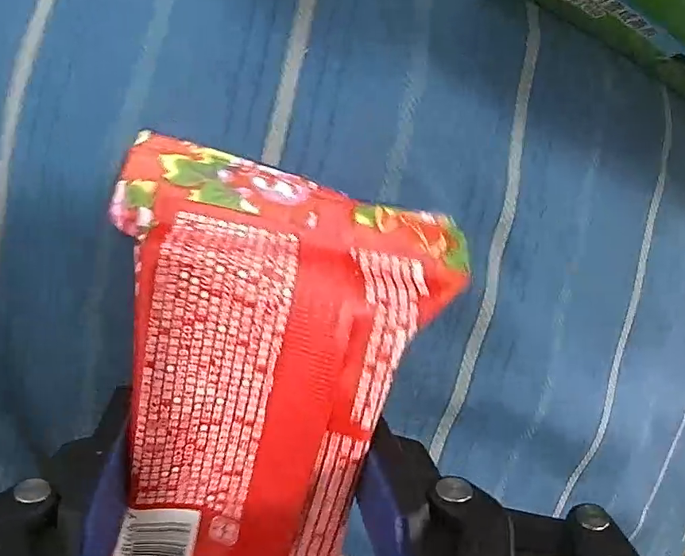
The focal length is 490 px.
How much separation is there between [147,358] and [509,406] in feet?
0.343

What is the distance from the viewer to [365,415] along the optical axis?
97 mm

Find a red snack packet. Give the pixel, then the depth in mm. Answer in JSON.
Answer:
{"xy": [267, 348], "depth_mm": 90}

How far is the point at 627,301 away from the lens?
0.145 m

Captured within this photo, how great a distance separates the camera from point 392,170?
115 mm

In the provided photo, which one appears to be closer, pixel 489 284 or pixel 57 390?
pixel 57 390

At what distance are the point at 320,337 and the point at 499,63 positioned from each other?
8.7 centimetres

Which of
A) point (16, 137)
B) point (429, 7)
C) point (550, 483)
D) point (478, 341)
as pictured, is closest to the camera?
point (16, 137)

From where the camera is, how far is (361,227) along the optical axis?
0.102 m

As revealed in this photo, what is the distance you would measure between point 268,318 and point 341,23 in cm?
7.1

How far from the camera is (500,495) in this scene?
0.478 ft

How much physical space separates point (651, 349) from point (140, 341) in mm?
169

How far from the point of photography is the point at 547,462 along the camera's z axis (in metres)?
0.148

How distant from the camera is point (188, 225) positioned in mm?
86

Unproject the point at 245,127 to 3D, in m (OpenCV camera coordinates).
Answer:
(-0.021, -0.034, 0.104)

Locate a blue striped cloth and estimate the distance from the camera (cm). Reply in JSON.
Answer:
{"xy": [76, 6], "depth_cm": 8.7}

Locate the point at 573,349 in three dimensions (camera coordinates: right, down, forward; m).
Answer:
(0.074, 0.022, 0.141)

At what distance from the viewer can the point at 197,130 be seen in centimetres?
10.1
